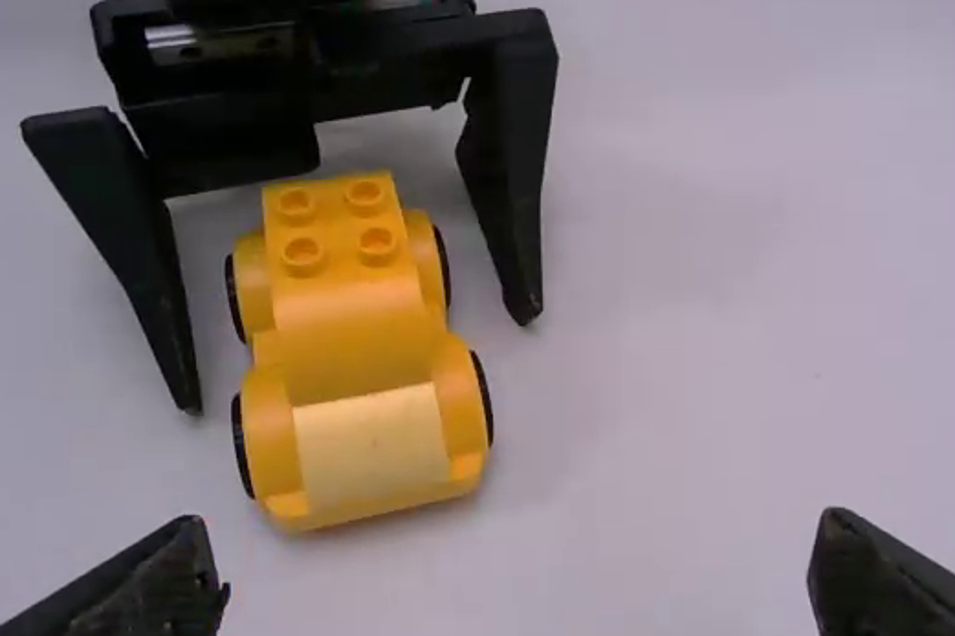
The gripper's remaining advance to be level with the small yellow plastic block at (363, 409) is 6.0cm.
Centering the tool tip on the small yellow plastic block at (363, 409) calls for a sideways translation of 3.3cm to the left.
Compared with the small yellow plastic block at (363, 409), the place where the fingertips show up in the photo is lower.
